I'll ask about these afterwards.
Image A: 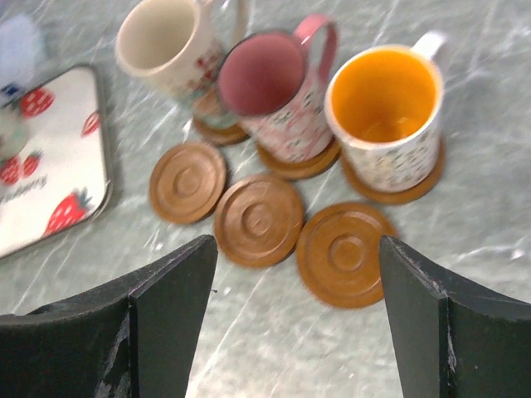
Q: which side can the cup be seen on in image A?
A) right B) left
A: A
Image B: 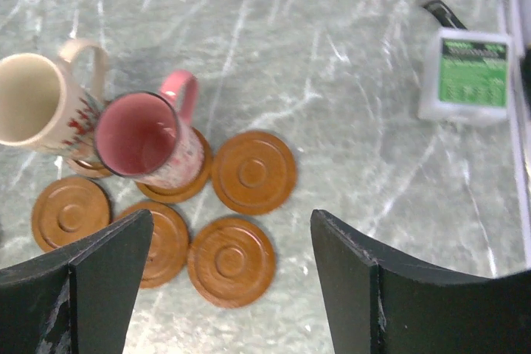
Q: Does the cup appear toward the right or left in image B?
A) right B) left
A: B
